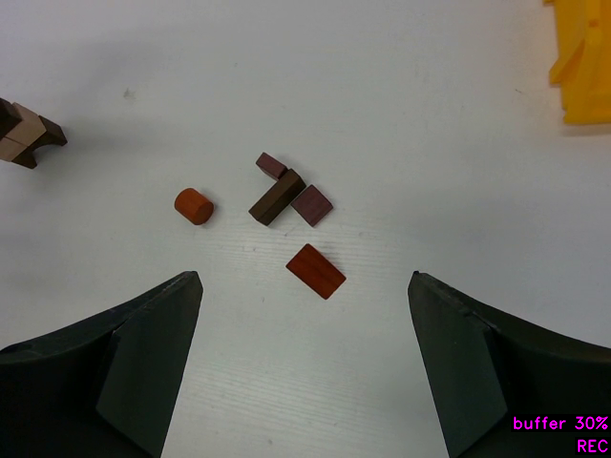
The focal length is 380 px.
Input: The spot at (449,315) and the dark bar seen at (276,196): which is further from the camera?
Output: I think the dark bar seen at (276,196).
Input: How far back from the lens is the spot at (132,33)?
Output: Roughly 476 mm from the viewpoint.
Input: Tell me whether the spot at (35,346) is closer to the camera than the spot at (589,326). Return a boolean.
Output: True
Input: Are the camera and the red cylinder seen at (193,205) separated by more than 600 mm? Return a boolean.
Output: False
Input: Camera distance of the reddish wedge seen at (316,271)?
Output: That's 344 mm.
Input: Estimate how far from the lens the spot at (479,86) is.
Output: Close to 366 mm.
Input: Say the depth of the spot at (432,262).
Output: 345 mm, roughly.
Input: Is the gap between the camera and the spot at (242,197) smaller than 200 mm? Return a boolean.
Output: False
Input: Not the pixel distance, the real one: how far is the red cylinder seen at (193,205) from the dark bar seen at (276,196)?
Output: Best guess: 87 mm.
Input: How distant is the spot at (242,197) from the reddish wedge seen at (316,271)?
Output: The distance is about 117 mm.
